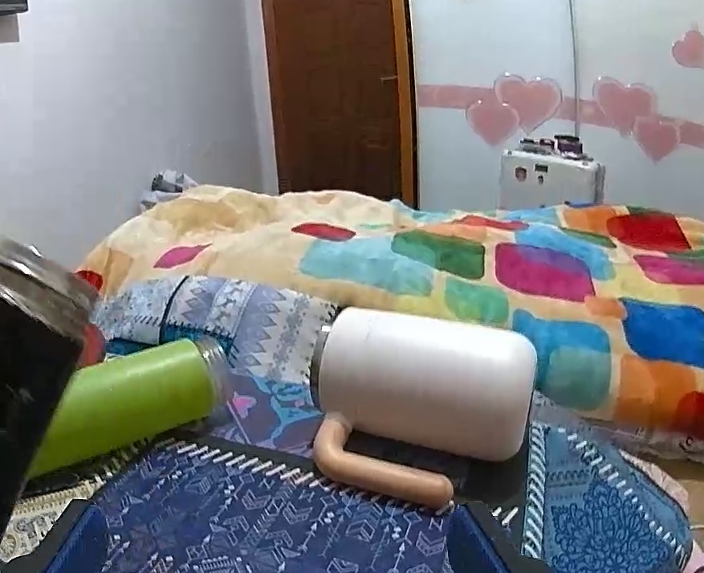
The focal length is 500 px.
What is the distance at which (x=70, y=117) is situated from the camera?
1521mm

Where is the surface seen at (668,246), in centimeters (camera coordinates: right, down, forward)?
(63.6, -11.1, 85.0)

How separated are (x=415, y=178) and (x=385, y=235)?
1455 millimetres

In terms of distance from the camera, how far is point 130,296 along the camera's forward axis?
2.301ft

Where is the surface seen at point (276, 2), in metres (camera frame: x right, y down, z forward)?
(-0.370, -1.727, 2.619)

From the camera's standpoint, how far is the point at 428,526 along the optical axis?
0.25 m

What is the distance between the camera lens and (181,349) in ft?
1.11

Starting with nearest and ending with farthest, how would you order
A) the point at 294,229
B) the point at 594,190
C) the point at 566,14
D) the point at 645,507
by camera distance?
the point at 645,507 → the point at 294,229 → the point at 594,190 → the point at 566,14

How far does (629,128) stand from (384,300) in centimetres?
177.0

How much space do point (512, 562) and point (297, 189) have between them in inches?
119.72

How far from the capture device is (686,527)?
342 millimetres

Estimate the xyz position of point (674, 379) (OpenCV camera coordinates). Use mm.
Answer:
(422, 94, 536)

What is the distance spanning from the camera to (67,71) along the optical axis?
1.48 m

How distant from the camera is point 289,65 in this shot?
275.2cm

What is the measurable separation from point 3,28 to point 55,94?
335mm

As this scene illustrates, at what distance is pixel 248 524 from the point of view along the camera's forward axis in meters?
0.25

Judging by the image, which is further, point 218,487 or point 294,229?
point 294,229

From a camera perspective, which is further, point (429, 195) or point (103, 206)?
point (429, 195)

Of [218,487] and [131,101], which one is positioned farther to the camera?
[131,101]

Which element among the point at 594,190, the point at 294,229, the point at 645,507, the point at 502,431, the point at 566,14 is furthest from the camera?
the point at 566,14

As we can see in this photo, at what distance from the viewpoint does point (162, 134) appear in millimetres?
2052

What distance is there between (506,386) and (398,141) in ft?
8.57

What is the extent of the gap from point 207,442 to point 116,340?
1.328ft
